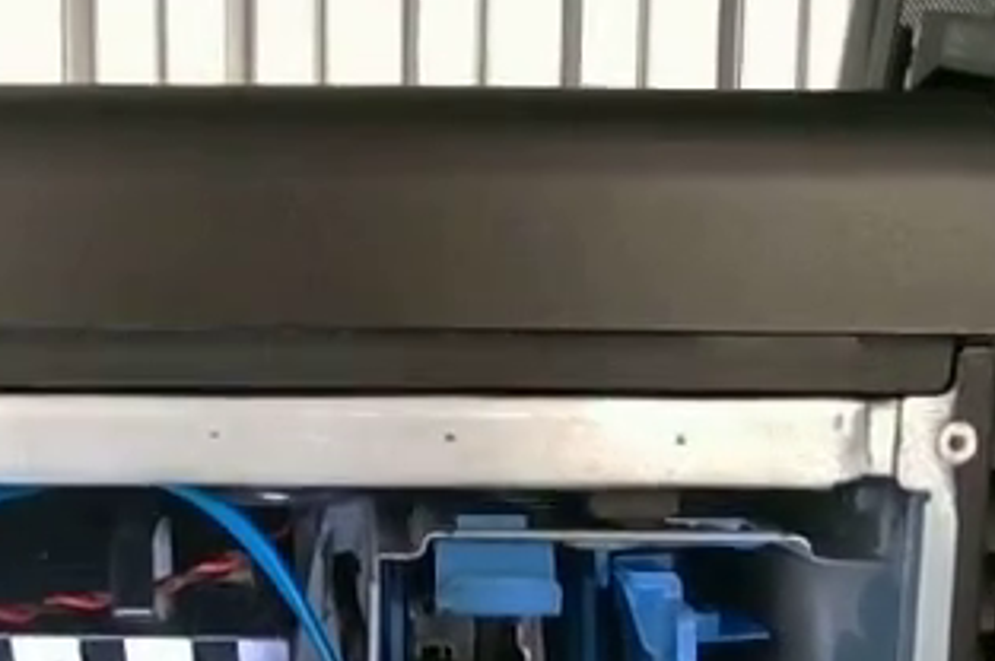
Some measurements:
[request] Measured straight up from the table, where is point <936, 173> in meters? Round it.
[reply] 0.18 meters
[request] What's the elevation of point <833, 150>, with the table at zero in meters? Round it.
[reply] 0.17 meters
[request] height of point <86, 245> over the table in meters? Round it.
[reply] 0.18 meters
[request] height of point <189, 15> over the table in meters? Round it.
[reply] 0.00 meters
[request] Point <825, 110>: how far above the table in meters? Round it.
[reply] 0.17 meters
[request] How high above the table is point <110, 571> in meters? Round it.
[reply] 0.11 meters
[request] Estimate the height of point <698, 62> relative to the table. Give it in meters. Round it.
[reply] 0.00 meters
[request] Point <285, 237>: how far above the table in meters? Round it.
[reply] 0.18 meters
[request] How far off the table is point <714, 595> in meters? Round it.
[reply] 0.12 meters
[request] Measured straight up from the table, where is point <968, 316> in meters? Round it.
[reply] 0.18 meters
